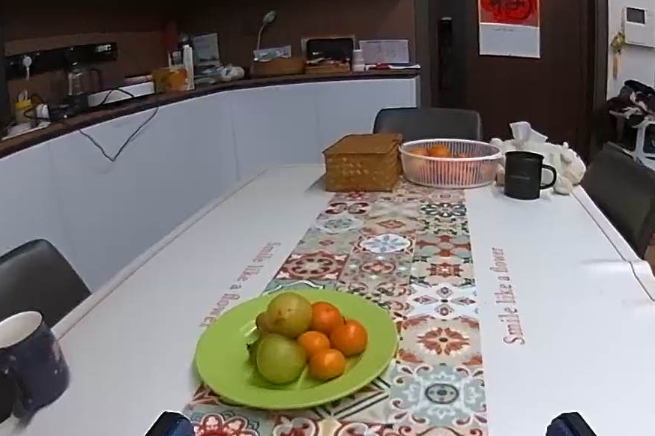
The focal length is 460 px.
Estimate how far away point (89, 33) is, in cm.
149.6
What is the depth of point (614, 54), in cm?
191.4
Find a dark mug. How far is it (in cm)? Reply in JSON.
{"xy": [19, 343], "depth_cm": 37.8}
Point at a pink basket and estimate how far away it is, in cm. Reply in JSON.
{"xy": [469, 167], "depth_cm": 103.7}
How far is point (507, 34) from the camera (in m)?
2.132
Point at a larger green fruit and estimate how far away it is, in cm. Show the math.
Location: (278, 356)
Opposite edges: (255, 348), (301, 371)
Size in pixels = √((301 − 255)² + (371 − 348)²) = 51 px
Actual size ≈ 5.1 cm
Depth = focal length × actual size / size in pixels = 460 × 5.1 / 51 = 46.0 cm
